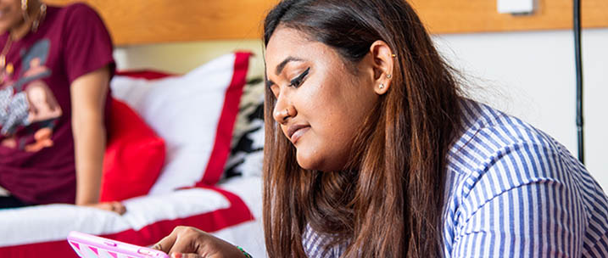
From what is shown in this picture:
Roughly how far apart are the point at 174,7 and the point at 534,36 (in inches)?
41.0

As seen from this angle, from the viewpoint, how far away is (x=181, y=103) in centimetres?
236

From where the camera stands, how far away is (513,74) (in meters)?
2.15

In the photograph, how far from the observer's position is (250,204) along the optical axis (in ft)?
7.05

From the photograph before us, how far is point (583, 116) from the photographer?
1938 mm

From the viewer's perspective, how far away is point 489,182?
3.21ft

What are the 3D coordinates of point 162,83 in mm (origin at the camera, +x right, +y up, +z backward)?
(-392, 125, -2456)

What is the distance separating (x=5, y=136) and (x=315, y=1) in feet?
4.86

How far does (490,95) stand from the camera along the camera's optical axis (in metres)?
1.23

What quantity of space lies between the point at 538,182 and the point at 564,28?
118 cm

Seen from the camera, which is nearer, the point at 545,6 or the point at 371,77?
the point at 371,77

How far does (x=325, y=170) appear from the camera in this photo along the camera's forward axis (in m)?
1.16

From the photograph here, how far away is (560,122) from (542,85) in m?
0.10

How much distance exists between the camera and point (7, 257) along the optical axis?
174cm

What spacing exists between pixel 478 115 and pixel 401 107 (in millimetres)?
98

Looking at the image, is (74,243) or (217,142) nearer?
(74,243)

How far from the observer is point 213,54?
8.92ft

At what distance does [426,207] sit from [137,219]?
103 cm

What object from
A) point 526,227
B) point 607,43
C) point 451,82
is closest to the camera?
point 526,227

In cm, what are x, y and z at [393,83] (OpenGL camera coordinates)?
(11, 5, -107)

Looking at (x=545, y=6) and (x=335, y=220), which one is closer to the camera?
(x=335, y=220)

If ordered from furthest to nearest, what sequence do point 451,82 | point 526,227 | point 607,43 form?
point 607,43
point 451,82
point 526,227

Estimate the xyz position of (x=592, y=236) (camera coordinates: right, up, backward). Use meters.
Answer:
(0.34, -0.13, -1.07)
